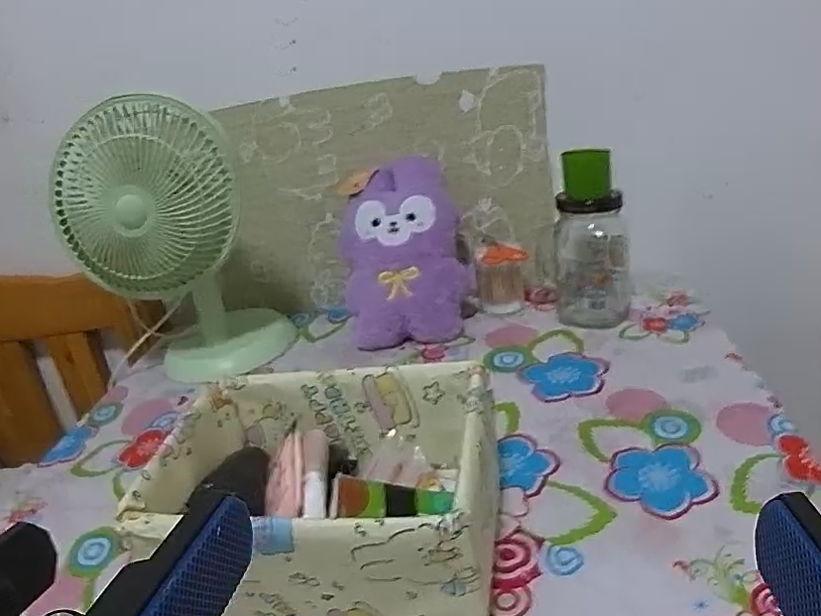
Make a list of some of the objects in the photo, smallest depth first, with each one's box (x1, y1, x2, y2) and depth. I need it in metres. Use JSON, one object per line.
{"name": "green desk fan", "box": [50, 94, 296, 383], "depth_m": 0.500}
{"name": "glass jar", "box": [555, 189, 632, 328], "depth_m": 0.641}
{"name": "purple plush toy", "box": [339, 156, 472, 350], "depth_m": 0.644}
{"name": "green patterned board", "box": [215, 65, 553, 312], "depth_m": 0.714}

